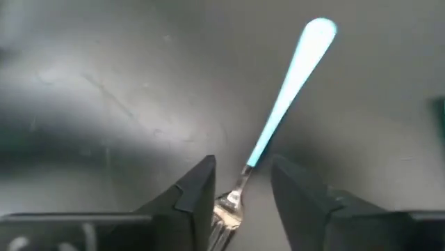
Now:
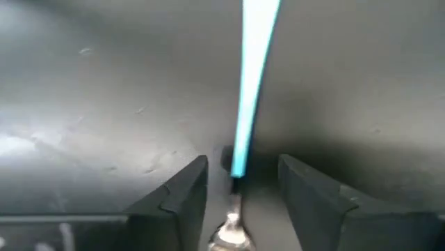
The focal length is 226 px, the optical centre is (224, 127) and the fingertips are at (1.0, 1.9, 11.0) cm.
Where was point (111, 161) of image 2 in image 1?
[158, 124]
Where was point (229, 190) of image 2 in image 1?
[240, 172]
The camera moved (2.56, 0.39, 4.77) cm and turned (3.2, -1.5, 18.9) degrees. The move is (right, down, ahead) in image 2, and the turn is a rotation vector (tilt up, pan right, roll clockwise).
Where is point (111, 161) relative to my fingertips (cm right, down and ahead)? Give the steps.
Match in image 1: (158, 124)
Lens distortion: small
Corrected for the turn = (158, 124) rotated by (-3.2, 1.5, -18.9) degrees = (169, 157)
Parallax in x = 169 - 111 = 58 px
Pixels from centre = 169 - 224 = -55 px
Depth = (focal length · move right - pixels from centre · move ahead) / parallax = (226 · 2.56 - (-55) · 4.77) / 58 = (578.56 - (-262.35)) / 58 = 840.91 / 58 = 14.5 cm
Right of the camera = (x - centre x) · depth / focal length = (111 - 224) · 14.5 / 226 = -7.2 cm
Down from the camera = (y - centre y) · depth / focal length = (161 - 127) · 14.5 / 226 = 2.2 cm
From the fingertips = (right, down, depth) - fingertips = (-7.2, 2.2, 14.5) - (1.0, 1.9, 11.0) = (-8.2, 0.3, 3.5) cm
Would the fingertips close on that exact spot? no
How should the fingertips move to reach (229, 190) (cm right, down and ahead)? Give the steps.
Match in image 1: (240, 172)
Lens distortion: small
Corrected for the turn = (240, 172) rotated by (-3.2, 1.5, -18.9) degrees = (262, 176)
Parallax in x = 262 - 229 = 33 px
Pixels from centre = 262 - 224 = 38 px
Depth = (focal length · move right - pixels from centre · move ahead) / parallax = (226 · 2.56 - 38 · 4.77) / 33 = (578.56 - 181.26) / 33 = 397.3 / 33 = 12.0 cm
Right of the camera = (x - centre x) · depth / focal length = (229 - 224) · 12.0 / 226 = 0.3 cm
Down from the camera = (y - centre y) · depth / focal length = (190 - 127) · 12.0 / 226 = 3.3 cm
From the fingertips = (right, down, depth) - fingertips = (0.3, 3.3, 12.0) - (1.0, 1.9, 11.0) = (-0.7, 1.4, 1.0) cm
Would the fingertips close on that exact spot? maybe
